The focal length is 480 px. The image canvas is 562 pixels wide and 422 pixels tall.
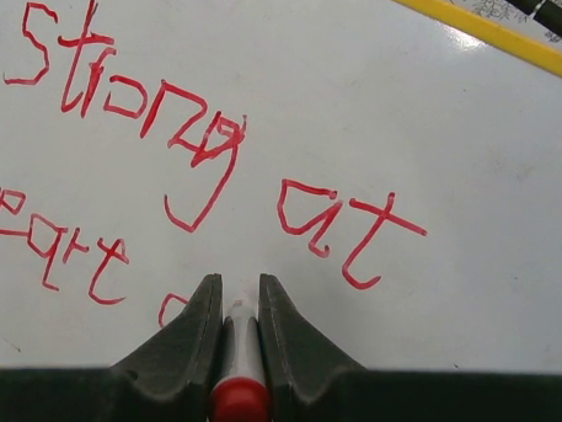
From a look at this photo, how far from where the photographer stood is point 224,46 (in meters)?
0.19

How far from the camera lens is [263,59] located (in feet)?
0.60

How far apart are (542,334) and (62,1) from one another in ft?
0.76

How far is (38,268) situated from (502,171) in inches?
8.72

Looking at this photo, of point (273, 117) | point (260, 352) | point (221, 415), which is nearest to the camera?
point (221, 415)

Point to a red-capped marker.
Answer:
[239, 396]

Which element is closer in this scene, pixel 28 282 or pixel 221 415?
pixel 221 415

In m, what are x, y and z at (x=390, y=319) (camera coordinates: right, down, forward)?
(0.041, 0.041, 0.186)

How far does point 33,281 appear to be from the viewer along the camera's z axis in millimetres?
249

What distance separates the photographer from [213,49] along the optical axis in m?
0.19

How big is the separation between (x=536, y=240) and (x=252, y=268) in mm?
105

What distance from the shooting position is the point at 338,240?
188 mm

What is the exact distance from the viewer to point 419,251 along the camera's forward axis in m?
0.18

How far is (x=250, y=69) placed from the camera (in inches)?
7.31

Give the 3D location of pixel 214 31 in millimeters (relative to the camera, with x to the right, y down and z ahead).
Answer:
(-26, -69, 187)

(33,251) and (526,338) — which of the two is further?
(33,251)

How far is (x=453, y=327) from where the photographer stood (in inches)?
7.03

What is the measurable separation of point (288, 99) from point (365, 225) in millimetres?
56
